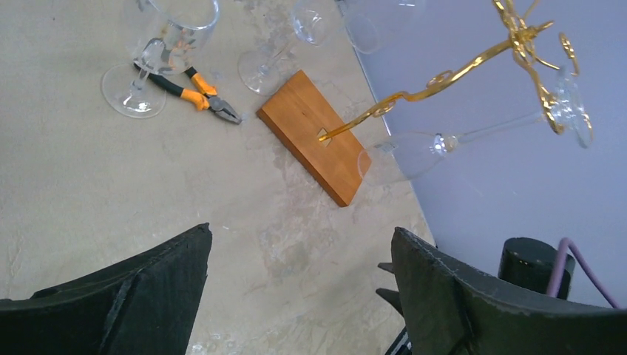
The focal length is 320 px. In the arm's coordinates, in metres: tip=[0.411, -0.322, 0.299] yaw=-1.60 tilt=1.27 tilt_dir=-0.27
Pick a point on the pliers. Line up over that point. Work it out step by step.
Pliers: at (205, 99)
Going straight down, the gripper lands at: (154, 267)
Gap right in the picture: about 0.022 m
Gap up in the picture: about 0.213 m
Picture right, in the arm's axes = (cos(yaw), sin(yaw)) = (cos(-1.60), sin(-1.60)) = (-0.029, -1.000)
Picture up, in the arm's axes = (-sin(yaw), cos(yaw)) = (1.000, -0.029)
Move = gap right * picture right + gap up * picture up = 0.022 * (-0.029, -1.000) + 0.213 * (1.000, -0.029) = (0.212, -0.028) m
Goal = tip + move = (0.411, -0.322) + (0.212, -0.028) = (0.623, -0.350) m
Distance to move = sqrt(0.212^2 + (-0.028)^2) = 0.214 m
Lined up before the move (within 0.02 m)? 0.214 >= 0.02, so no
